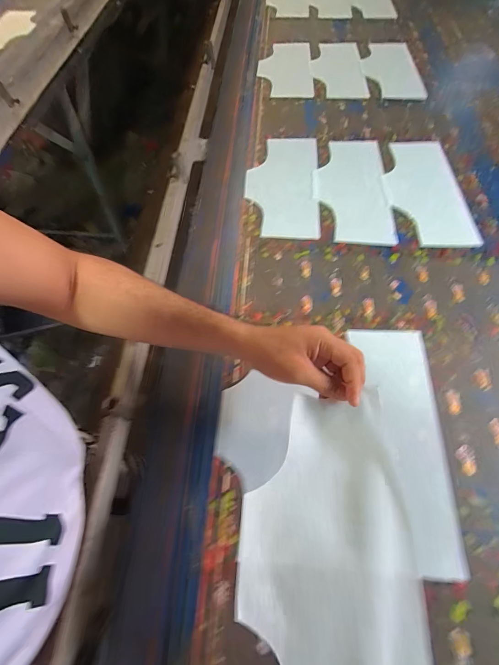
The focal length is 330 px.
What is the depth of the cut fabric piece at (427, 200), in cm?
67.8
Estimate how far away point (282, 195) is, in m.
0.69
